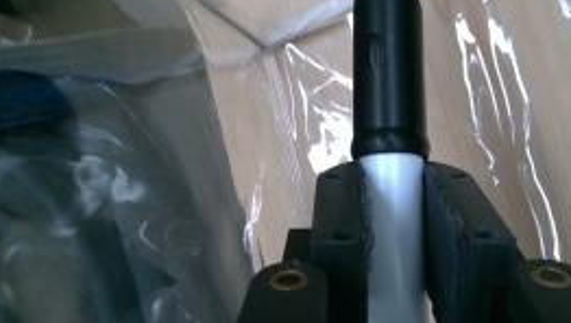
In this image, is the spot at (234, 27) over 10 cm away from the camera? yep
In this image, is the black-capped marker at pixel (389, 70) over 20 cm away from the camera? nope
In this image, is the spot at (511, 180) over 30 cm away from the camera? nope
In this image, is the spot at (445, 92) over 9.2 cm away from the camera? yep
